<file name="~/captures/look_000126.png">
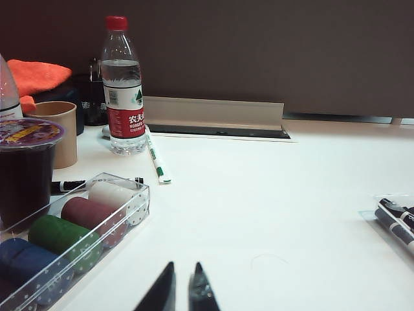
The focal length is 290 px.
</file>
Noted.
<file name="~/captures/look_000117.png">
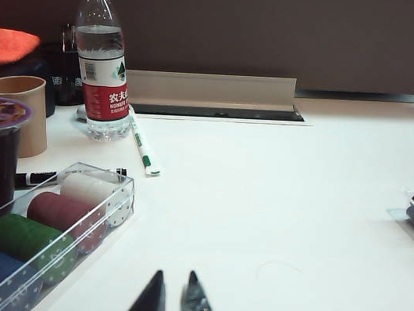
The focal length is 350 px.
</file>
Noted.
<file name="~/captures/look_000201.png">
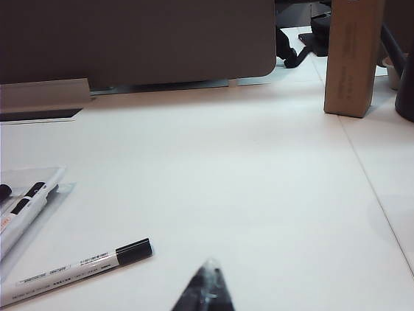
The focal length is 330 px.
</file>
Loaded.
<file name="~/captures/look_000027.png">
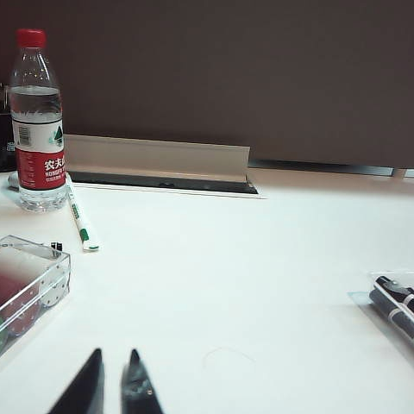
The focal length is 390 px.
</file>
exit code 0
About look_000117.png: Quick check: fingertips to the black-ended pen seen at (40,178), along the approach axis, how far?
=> 10.9 in
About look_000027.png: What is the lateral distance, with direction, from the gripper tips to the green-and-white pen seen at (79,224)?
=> left 3.5 in
